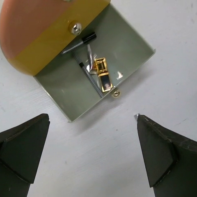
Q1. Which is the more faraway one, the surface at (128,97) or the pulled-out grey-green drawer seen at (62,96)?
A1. The surface at (128,97)

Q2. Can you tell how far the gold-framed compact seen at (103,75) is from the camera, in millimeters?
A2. About 356 mm

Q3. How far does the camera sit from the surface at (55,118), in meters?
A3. About 0.38 m

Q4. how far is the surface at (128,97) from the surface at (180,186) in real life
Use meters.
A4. About 0.32 m

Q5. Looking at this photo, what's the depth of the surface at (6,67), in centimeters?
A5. About 39 cm

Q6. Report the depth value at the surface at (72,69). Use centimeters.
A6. About 38 cm

